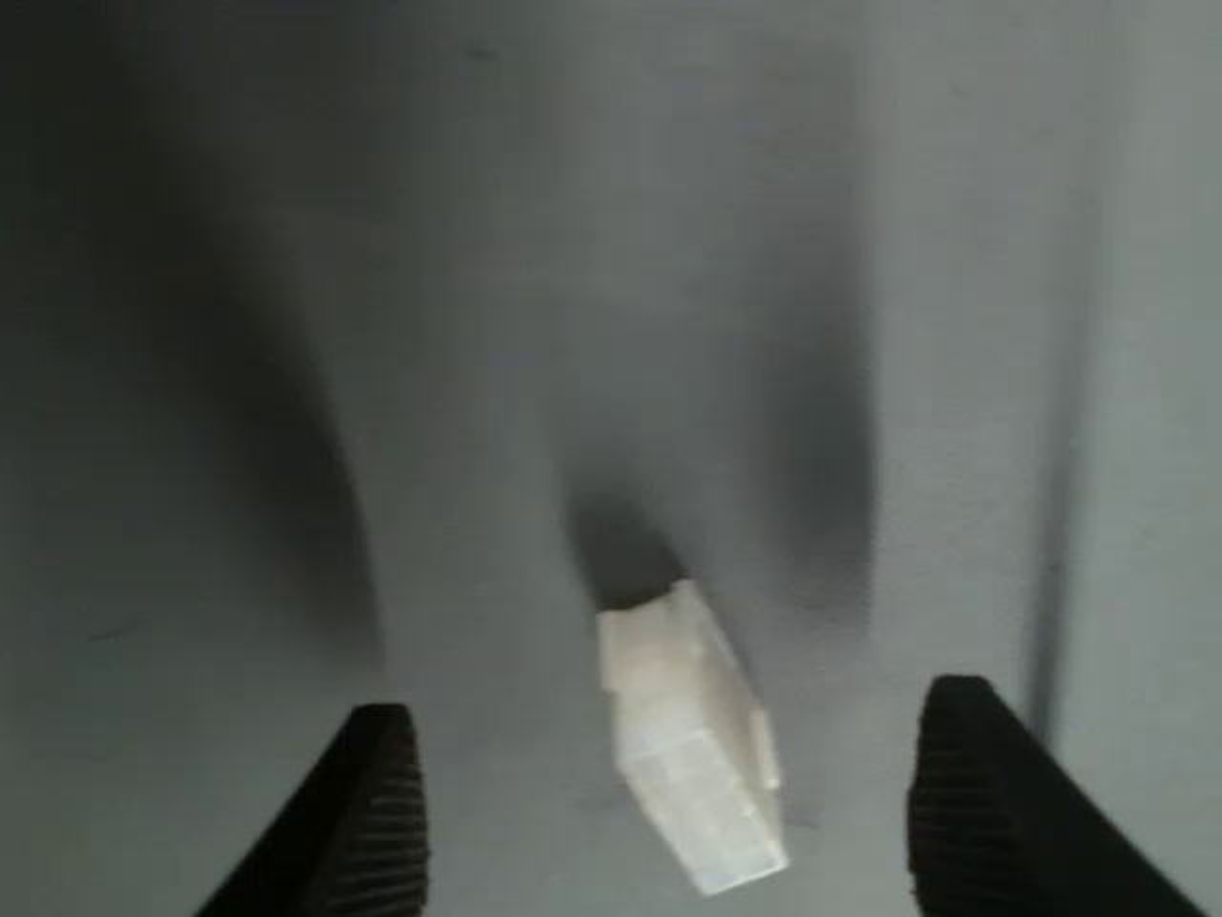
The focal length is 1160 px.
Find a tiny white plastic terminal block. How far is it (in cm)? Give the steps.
Position in the image: (694, 730)
Opposite edges: (638, 609), (749, 879)
Size in the image = √((749 - 638)² + (879 - 609)²) = 292 px
Real size ≈ 3.1 cm
Depth = focal length × real size / size in the image = 1160 × 3.1 / 292 = 12.3 cm
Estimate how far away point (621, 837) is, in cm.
15.6
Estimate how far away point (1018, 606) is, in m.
0.140
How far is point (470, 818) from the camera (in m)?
0.152
